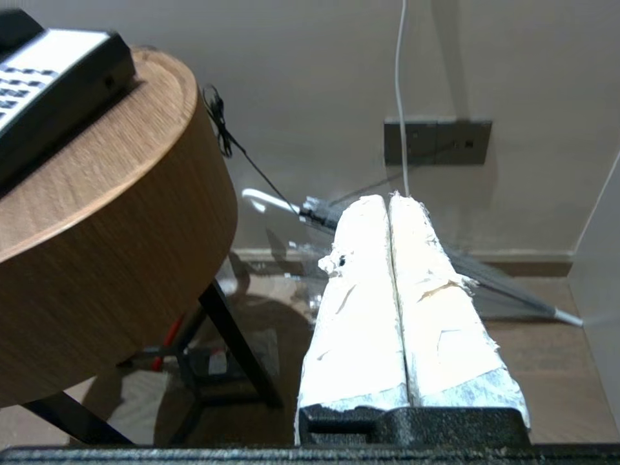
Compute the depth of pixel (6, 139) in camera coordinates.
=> 35.9 centimeters
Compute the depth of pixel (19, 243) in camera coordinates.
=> 30.6 centimeters
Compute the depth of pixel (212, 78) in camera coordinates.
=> 65.9 centimeters
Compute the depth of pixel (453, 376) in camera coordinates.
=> 7.4 centimeters
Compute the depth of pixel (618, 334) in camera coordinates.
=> 64.4 centimeters
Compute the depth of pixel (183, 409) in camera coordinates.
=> 80.5 centimeters
